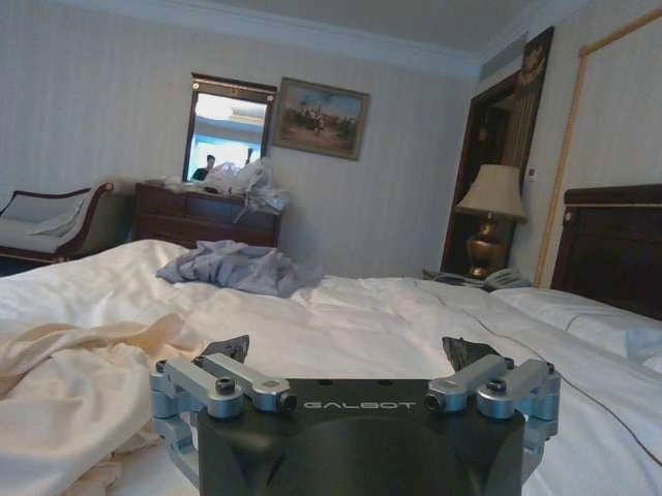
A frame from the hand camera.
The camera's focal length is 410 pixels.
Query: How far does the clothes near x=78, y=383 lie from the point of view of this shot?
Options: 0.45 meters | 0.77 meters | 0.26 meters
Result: 0.45 meters
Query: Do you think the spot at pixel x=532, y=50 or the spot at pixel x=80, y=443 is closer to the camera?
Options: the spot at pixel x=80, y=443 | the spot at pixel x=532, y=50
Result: the spot at pixel x=80, y=443
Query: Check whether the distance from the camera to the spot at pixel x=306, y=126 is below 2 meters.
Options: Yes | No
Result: No
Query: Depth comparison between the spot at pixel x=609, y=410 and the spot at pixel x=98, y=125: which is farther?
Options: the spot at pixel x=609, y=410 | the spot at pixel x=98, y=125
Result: the spot at pixel x=98, y=125
